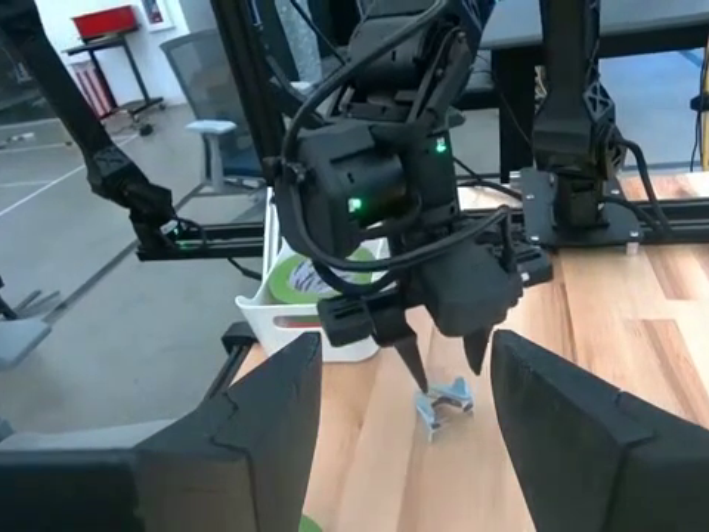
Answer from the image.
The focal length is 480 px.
Depth comparison between the point at (145, 65) and the point at (593, 458): which is farther?

the point at (145, 65)

From the viewpoint of this shot, is the point at (195, 271) under 1.4 m away? Return a boolean.

false

Depth to the point at (631, 95), please. [meters]

3.46 m

What's the camera's distance to the point at (666, 89)? [meters]

3.41 m

Judge whether the point at (678, 328) lies more than 0.97 m away from the camera. Return a boolean.

false

how far is it the point at (678, 328) to the point at (593, 458)
[meters]

0.46 m

